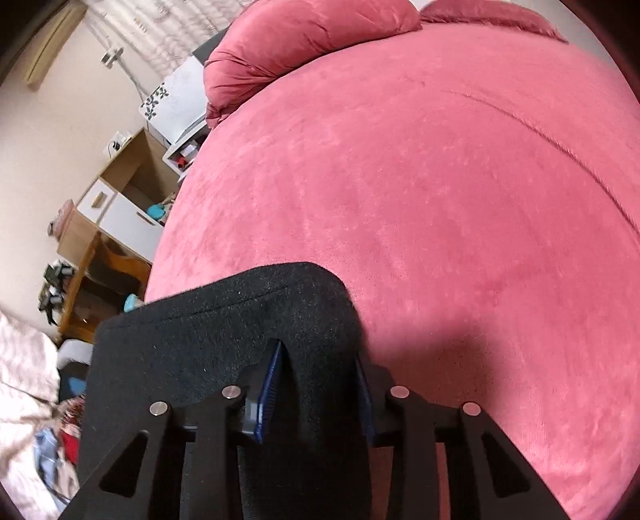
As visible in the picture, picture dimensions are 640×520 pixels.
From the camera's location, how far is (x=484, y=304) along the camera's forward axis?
0.11 metres

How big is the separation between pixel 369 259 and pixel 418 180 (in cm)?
7.9

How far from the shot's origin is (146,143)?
140.4 cm

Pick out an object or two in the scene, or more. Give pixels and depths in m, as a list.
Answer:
- white nightstand [176,108]: 1.230 m

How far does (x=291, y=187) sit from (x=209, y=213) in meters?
0.14

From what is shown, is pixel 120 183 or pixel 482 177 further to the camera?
pixel 120 183

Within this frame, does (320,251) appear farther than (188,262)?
No

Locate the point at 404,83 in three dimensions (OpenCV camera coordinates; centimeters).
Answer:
(13.6, -29.3, 27.1)

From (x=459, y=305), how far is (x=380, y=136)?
192 mm

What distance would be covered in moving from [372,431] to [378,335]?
0.226 ft

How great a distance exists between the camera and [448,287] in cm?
12.3

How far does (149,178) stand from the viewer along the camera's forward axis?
163.7cm

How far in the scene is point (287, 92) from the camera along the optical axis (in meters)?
0.49

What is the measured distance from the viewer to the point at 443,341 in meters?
0.11

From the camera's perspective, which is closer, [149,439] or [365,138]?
[149,439]

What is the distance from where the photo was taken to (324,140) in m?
0.27

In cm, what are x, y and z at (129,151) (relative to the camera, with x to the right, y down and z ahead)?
(-142.0, -95.4, 131.6)

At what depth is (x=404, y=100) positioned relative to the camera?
24.3cm
